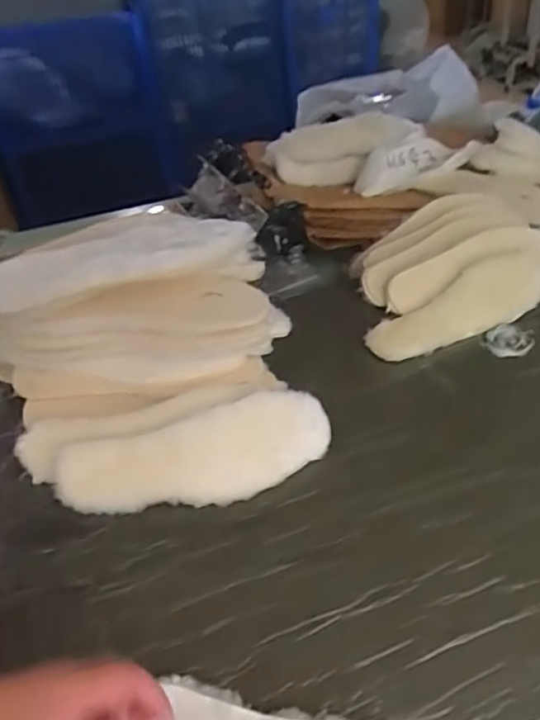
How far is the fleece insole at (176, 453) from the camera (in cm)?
63.9
